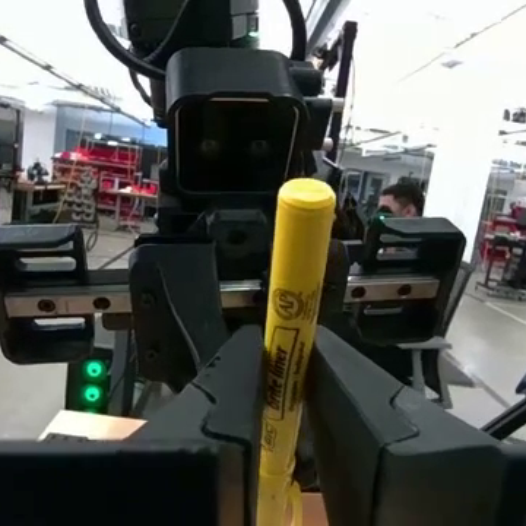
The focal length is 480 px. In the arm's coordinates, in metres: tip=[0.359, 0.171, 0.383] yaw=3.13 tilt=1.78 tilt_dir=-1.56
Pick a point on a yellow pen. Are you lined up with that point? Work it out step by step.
Yellow pen: pixel (291, 366)
Going straight down, the gripper lands at: (273, 482)
Offset right in the image ≈ -0.002 m
Offset up in the image ≈ -0.017 m (measured in the arm's xy plane; from this camera angle, the point appears above the landing spot)
Image right, in the arm's axes = (cos(yaw), sin(yaw)) = (cos(3.13), sin(3.13)) = (-1.000, 0.012)
Image up, in the arm's axes = (-sin(yaw), cos(yaw)) = (-0.012, -1.000)
Move = offset right × image right + offset up × image up = -0.002 × (-1.000, 0.012) + (-0.017) × (-0.012, -1.000) = (0.002, 0.017) m
Target = tip + move = (0.359, 0.171) + (0.002, 0.017) = (0.361, 0.188) m
Length of the move = √(0.002² + 0.017²) = 0.017 m
Lined up (within 0.02 m)? 0.017 < 0.02, so yes
